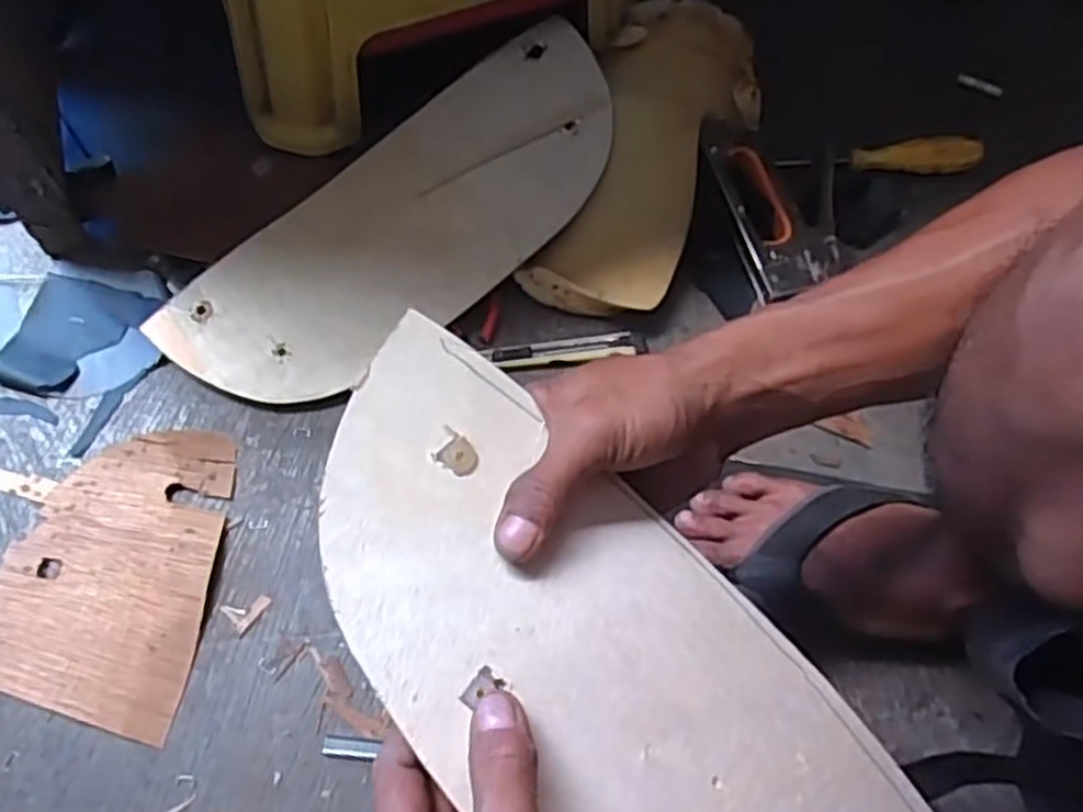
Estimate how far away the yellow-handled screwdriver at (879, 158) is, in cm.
70.2
